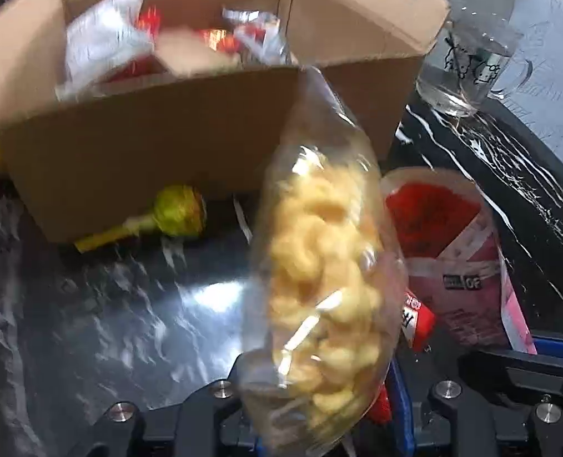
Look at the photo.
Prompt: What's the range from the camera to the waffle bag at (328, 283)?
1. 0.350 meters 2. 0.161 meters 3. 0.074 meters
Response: 3

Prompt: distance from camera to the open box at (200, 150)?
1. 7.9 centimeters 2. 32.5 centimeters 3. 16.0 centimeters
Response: 3

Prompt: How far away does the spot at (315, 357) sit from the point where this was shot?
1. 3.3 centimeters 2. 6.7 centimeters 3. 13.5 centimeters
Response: 2

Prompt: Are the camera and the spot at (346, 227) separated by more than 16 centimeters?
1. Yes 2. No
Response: 2

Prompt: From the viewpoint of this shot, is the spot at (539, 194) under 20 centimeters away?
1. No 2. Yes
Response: 1

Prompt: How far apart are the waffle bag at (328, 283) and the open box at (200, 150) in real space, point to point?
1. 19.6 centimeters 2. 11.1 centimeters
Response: 2

